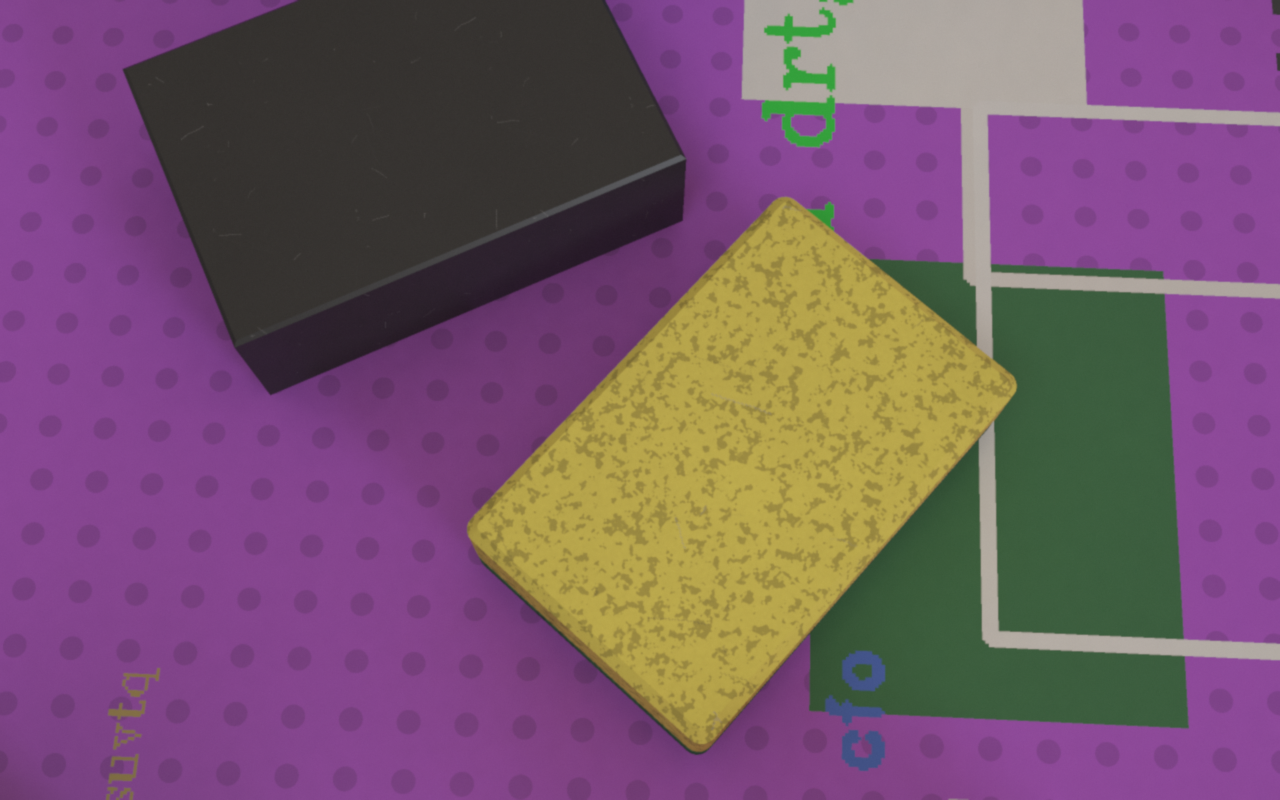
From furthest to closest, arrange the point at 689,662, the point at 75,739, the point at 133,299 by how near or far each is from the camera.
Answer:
the point at 133,299, the point at 75,739, the point at 689,662

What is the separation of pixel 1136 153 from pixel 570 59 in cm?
11.8

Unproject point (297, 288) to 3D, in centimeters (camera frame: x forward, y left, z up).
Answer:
(28.3, 6.1, 2.0)

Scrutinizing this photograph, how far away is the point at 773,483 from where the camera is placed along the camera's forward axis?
0.908ft

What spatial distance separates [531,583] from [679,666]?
0.03 meters

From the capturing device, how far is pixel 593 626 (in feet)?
0.88

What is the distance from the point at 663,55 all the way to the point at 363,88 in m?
0.07

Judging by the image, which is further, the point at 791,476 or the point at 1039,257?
the point at 1039,257

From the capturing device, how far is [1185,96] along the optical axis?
327 mm

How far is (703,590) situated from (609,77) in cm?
9.7

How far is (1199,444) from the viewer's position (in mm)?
305

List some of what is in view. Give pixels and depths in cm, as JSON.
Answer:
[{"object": "box", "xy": [401, 164], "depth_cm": 29.0}]

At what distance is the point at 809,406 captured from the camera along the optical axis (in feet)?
0.92

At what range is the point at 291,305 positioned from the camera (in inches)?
11.10

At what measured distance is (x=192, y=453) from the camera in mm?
305

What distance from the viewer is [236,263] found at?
11.20 inches

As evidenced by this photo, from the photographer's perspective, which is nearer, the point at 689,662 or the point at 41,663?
the point at 689,662

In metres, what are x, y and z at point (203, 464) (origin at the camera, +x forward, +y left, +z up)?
(0.304, 0.084, -0.012)
